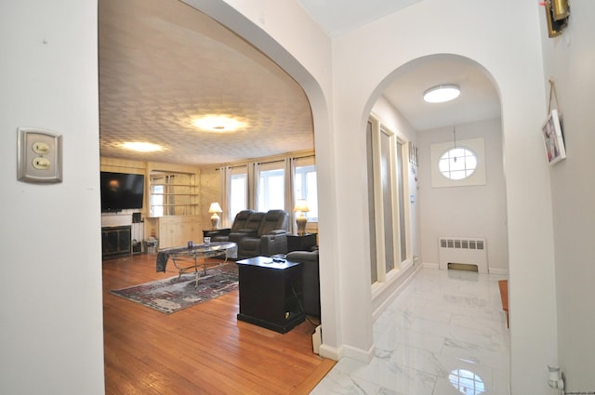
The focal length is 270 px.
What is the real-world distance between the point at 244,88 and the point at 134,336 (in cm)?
268

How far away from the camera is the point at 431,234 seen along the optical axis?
15.9ft

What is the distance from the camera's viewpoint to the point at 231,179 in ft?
25.4

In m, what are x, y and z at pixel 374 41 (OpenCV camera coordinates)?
(0.56, -1.15, 1.96)

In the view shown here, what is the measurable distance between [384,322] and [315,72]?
243cm

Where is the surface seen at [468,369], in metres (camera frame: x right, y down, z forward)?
(1.22, 1.23, 1.90)

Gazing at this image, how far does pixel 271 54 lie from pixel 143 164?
21.6 ft

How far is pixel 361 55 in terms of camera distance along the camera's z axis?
2.02 m

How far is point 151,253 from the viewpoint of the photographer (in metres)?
6.93

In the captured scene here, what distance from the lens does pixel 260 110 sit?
3.56 meters

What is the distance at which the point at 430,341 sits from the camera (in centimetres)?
229

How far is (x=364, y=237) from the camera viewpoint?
2016mm

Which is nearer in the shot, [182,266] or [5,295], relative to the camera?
[5,295]

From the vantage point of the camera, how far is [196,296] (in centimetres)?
357

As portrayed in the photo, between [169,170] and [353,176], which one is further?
[169,170]

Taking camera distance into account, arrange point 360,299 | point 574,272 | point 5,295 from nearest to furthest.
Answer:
1. point 5,295
2. point 574,272
3. point 360,299

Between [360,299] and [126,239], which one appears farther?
[126,239]

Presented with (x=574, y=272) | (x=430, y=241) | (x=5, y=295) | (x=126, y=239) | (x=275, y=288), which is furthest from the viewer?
(x=126, y=239)

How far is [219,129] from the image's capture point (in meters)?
4.38

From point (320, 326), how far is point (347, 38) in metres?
2.30

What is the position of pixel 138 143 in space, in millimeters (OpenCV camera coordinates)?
(-3028, -1030, 5078)

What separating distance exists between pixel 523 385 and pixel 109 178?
7460 millimetres

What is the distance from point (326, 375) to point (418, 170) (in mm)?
4120
